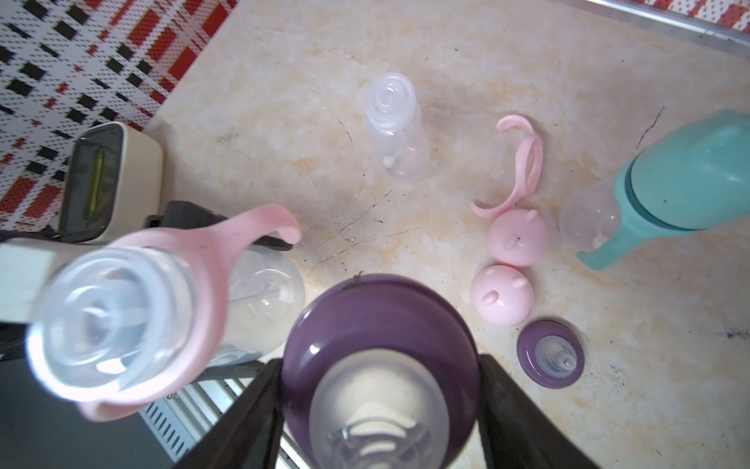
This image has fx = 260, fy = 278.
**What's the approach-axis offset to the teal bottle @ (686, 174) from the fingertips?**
Approx. 0.112 m.

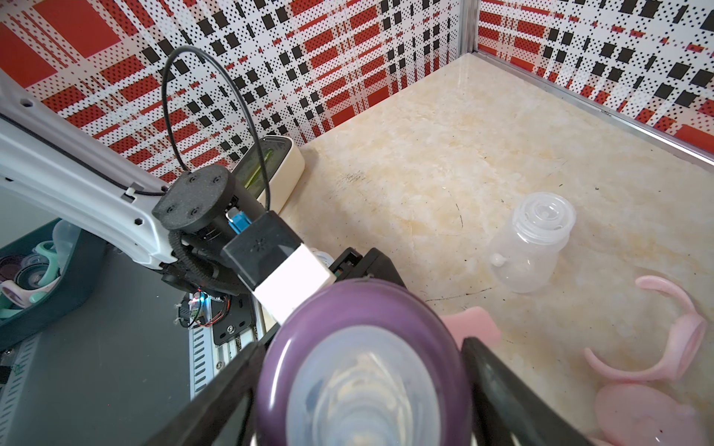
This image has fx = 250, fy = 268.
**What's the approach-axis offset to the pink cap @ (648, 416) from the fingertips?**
Approx. 0.071 m.

